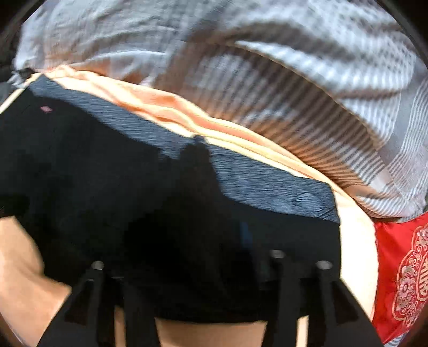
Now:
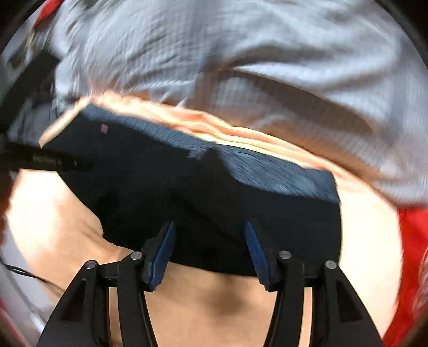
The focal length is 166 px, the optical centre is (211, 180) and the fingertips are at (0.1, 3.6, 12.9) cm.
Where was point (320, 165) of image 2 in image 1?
[314, 176]
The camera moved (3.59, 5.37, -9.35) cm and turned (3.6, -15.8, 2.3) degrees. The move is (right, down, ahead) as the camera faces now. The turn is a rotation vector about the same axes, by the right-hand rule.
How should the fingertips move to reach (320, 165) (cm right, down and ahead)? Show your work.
Same point in image 1: (314, 176)
Lens distortion: too large to triangulate
Estimated depth ~ 23.1 cm
Right of the camera ~ 18.0 cm
Down from the camera ~ -2.5 cm
From the fingertips = (right, down, depth) - fingertips = (18.0, -2.5, 23.1) - (0.1, 3.6, 12.9) = (17.9, -6.1, 10.2) cm
Would the fingertips close on that exact spot? no
